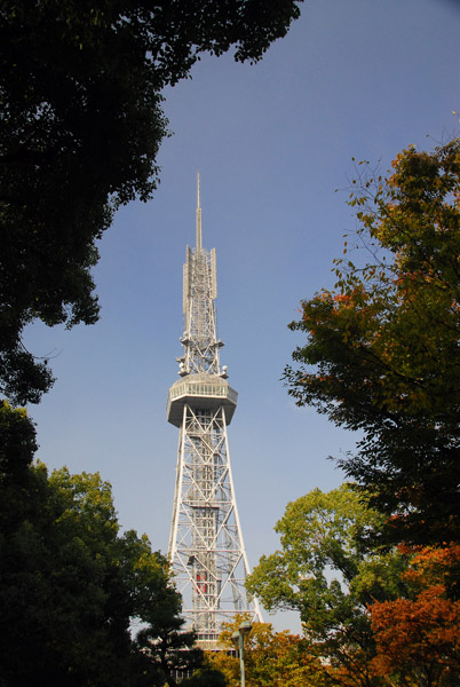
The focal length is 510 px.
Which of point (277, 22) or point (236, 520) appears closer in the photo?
point (277, 22)

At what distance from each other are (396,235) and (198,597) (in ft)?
141

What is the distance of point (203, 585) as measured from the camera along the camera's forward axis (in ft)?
142

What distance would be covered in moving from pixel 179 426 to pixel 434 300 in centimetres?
5101

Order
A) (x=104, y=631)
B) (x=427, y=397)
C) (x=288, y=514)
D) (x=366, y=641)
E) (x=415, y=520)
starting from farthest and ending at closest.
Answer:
(x=288, y=514), (x=366, y=641), (x=104, y=631), (x=415, y=520), (x=427, y=397)

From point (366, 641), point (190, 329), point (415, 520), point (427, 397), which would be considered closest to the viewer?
point (427, 397)

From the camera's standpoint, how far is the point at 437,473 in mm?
6547

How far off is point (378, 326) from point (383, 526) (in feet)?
11.4

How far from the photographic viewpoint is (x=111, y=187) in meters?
8.52

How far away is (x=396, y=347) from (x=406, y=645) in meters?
12.7

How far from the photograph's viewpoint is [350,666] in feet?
57.8

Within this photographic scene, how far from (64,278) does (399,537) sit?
7.28 meters

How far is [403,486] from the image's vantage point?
6965 mm

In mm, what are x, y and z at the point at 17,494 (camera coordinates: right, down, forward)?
(-5153, 3653, 12383)

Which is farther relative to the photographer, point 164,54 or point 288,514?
point 288,514

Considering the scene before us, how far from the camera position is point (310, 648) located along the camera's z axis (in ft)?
60.2

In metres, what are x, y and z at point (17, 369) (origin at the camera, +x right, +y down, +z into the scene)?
(-4.24, 0.51, 10.20)

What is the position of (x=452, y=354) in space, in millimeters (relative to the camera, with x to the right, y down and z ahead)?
(2458, 120, 5633)

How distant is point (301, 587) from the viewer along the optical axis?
18.9 m

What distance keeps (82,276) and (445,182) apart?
278 inches

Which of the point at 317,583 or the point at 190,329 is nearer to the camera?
the point at 317,583

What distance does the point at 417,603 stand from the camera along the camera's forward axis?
14.9 meters

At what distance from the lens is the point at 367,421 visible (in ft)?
23.1
